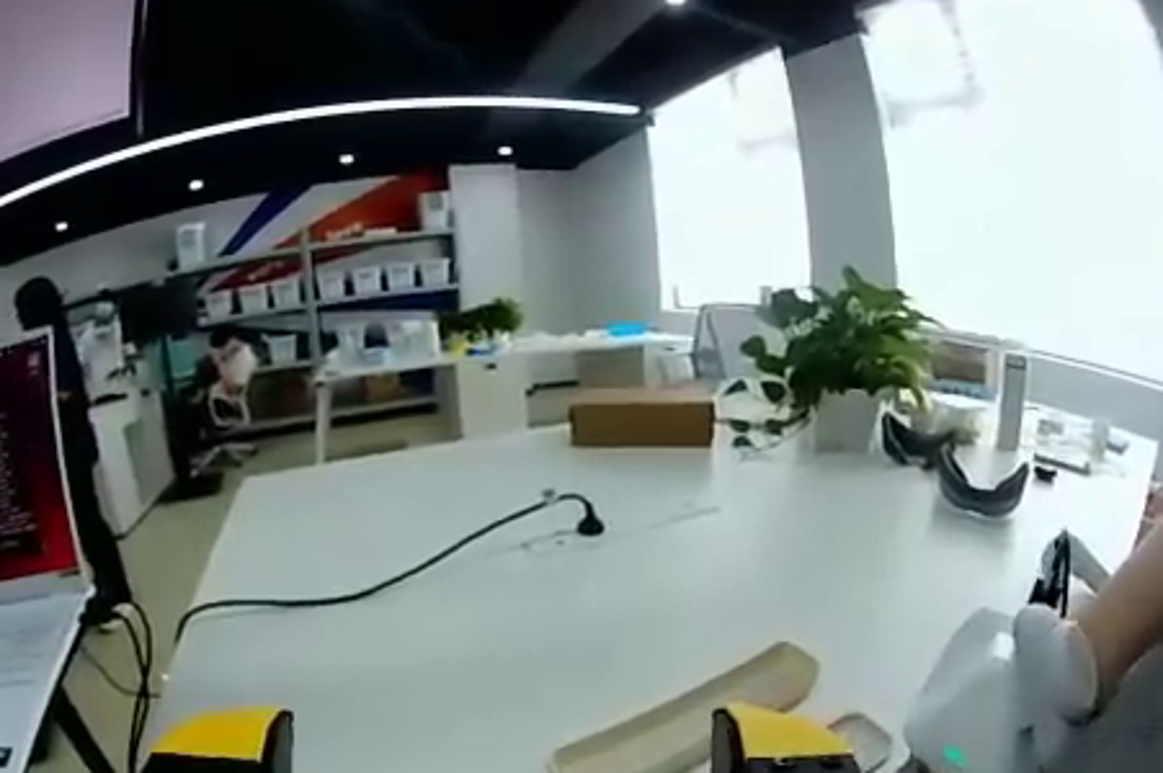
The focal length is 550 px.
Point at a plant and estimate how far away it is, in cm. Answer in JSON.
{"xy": [493, 318], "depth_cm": 360.1}
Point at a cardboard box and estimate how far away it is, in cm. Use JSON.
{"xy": [607, 418], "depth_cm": 112.2}
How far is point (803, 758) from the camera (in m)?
0.081
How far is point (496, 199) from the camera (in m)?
5.810
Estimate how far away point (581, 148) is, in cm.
558.3
